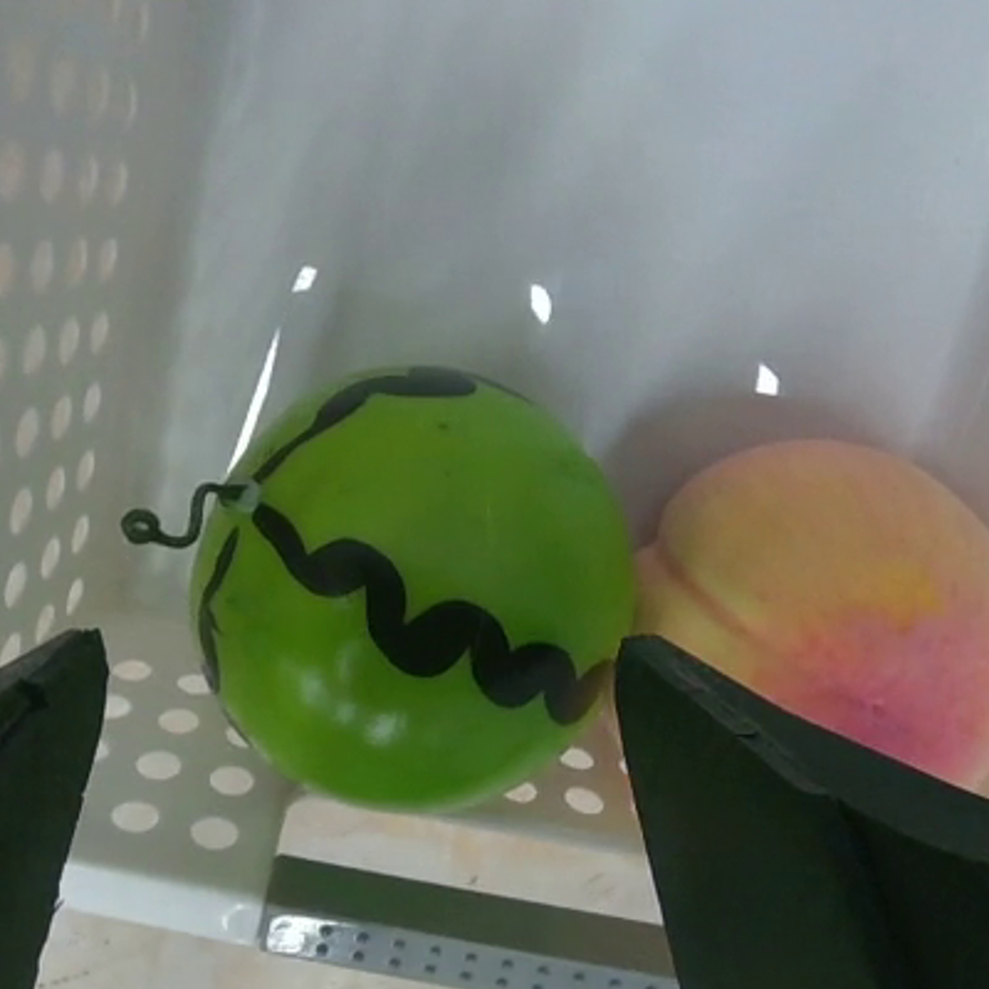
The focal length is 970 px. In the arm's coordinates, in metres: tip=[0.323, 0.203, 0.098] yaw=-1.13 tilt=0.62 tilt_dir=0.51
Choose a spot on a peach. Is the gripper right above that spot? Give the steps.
Peach: at (817, 569)
Where the gripper would land: (361, 634)
Offset right in the picture ≈ 0.078 m
Offset up in the picture ≈ 0.005 m
Picture right, in the arm's axes = (cos(yaw), sin(yaw)) = (cos(-1.13), sin(-1.13)) = (0.427, -0.904)
Picture up, in the arm's axes = (-sin(yaw), cos(yaw)) = (0.904, 0.427)
Move = offset right × picture right + offset up × picture up = 0.078 × (0.427, -0.904) + 0.005 × (0.904, 0.427) = (0.038, -0.068) m
New position = tip + move = (0.323, 0.203) + (0.038, -0.068) = (0.361, 0.135) m
Distance to move = √(0.038² + (-0.068)²) = 0.078 m
Lined up (within 0.02 m)? 0.078 ≥ 0.02, so no
